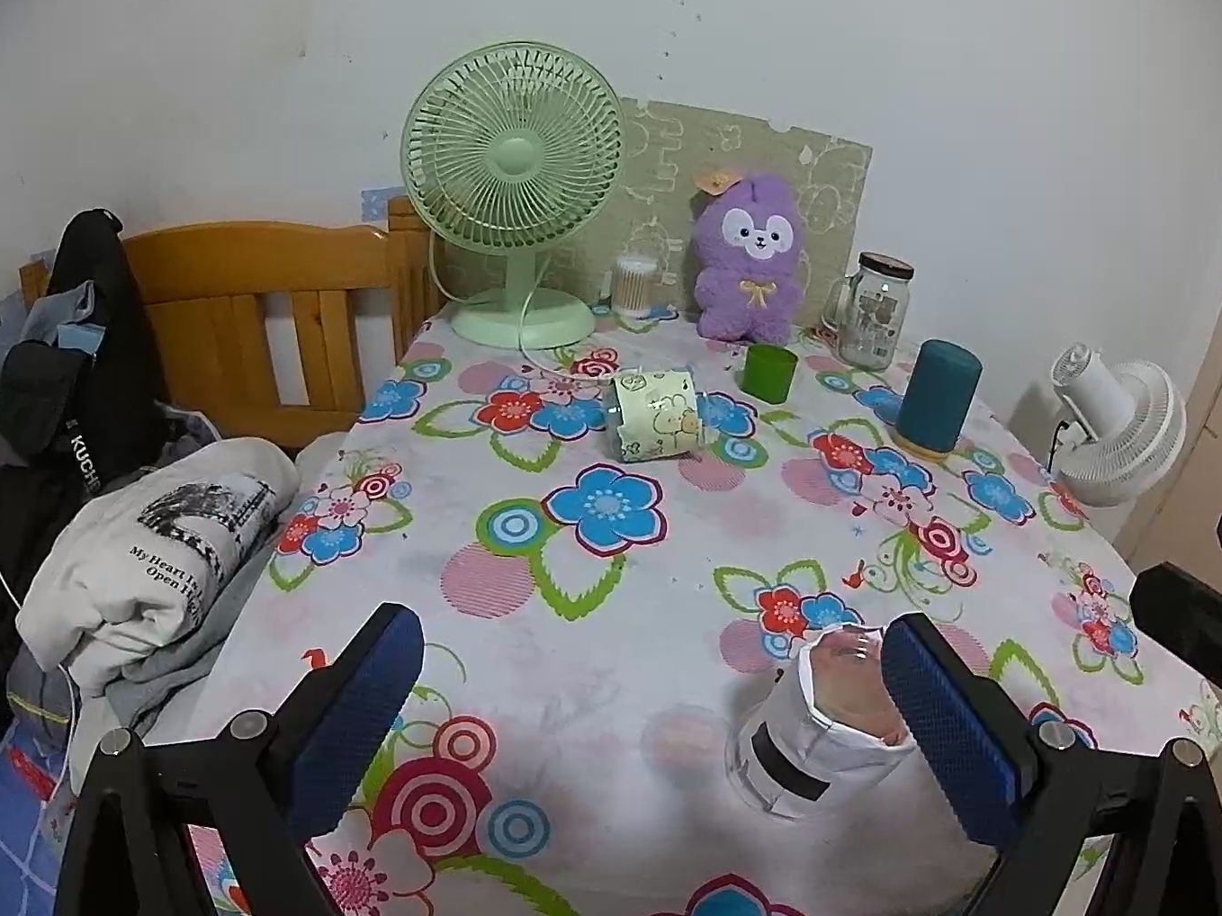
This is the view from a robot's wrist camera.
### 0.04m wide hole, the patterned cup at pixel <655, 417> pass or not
no

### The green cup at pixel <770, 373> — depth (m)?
The range from the camera to the green cup at pixel <770, 373> is 0.528m.

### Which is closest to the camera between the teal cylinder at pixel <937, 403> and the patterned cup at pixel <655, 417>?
Comparing how far the teal cylinder at pixel <937, 403> and the patterned cup at pixel <655, 417> are from the camera, the nearer is the patterned cup.

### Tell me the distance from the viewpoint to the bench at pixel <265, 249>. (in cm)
The camera sees the bench at pixel <265, 249> at a depth of 59.7cm.

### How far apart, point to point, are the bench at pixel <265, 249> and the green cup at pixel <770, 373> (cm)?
Measured point to point, the bench at pixel <265, 249> and the green cup at pixel <770, 373> are 68.6cm apart.

